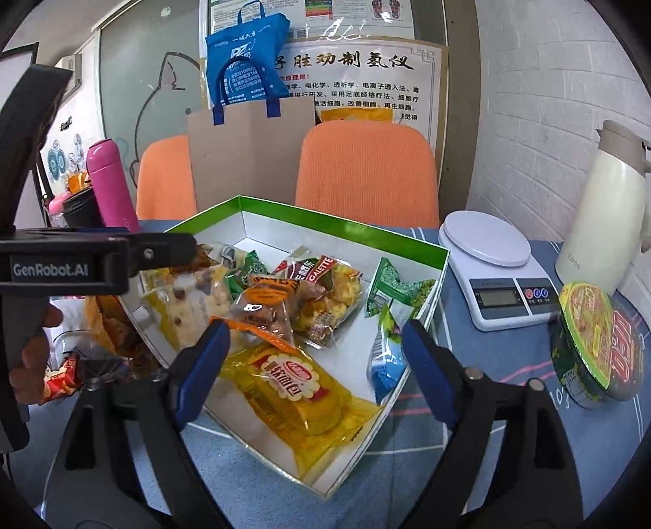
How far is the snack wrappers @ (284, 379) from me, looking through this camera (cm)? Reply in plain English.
In this image, the depth of the snack wrappers @ (284, 379) is roughly 13.8 centimeters.
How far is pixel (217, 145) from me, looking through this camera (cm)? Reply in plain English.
In this image, the depth of pixel (217, 145) is roughly 69.0 centimeters.
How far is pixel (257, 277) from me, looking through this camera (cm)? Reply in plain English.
In this image, the depth of pixel (257, 277) is roughly 18.5 centimeters.
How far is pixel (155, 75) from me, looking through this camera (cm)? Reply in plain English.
In this image, the depth of pixel (155, 75) is roughly 80.2 centimeters.
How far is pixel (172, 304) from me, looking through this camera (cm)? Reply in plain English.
In this image, the depth of pixel (172, 304) is roughly 18.3 centimeters.
